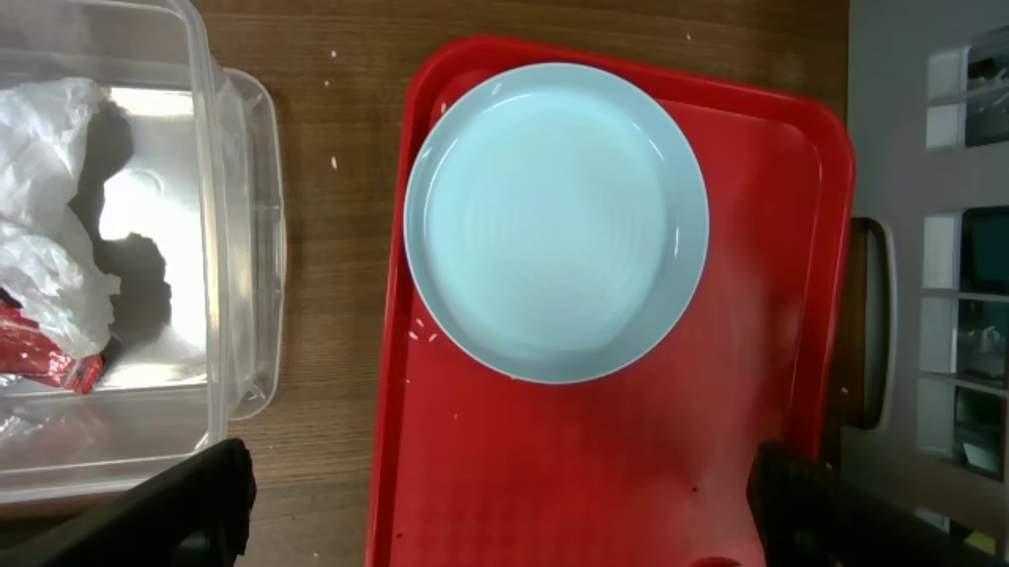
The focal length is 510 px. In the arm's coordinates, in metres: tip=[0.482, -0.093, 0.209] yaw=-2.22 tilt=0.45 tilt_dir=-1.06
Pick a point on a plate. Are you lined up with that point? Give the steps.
Plate: at (555, 221)
Spot straight below the gripper: (432, 325)
Gap right in the image ≈ 0.074 m
Gap up in the image ≈ 0.064 m
Image right, in the arm's axes = (cos(yaw), sin(yaw)) = (cos(-2.22), sin(-2.22)) = (-0.605, -0.797)
Image up, in the arm's axes = (-sin(yaw), cos(yaw)) = (0.797, -0.605)
Move = gap right * image right + gap up * image up = 0.074 * (-0.605, -0.797) + 0.064 * (0.797, -0.605) = (0.006, -0.098) m
New position = tip + move = (0.482, -0.093) + (0.006, -0.098) = (0.488, -0.191) m
Length of the move = sqrt(0.006^2 + (-0.098)^2) = 0.098 m
Lined up (within 0.02 m)? 0.098 >= 0.02, so no
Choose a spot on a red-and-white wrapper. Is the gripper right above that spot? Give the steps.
Red-and-white wrapper: at (38, 355)
Spot straight below the gripper: (432, 325)
Gap right in the image ≈ -0.194 m
Gap up in the image ≈ -0.011 m
Image right, in the arm's axes = (cos(yaw), sin(yaw)) = (cos(-2.22), sin(-2.22)) = (-0.605, -0.797)
Image up, in the arm's axes = (-sin(yaw), cos(yaw)) = (0.797, -0.605)
Move = gap right * image right + gap up * image up = -0.194 * (-0.605, -0.797) + (-0.011) * (0.797, -0.605) = (0.109, 0.161) m
New position = tip + move = (0.482, -0.093) + (0.109, 0.161) = (0.591, 0.068) m
Length of the move = sqrt(0.109^2 + 0.161^2) = 0.194 m
Lined up (within 0.02 m)? 0.194 >= 0.02, so no
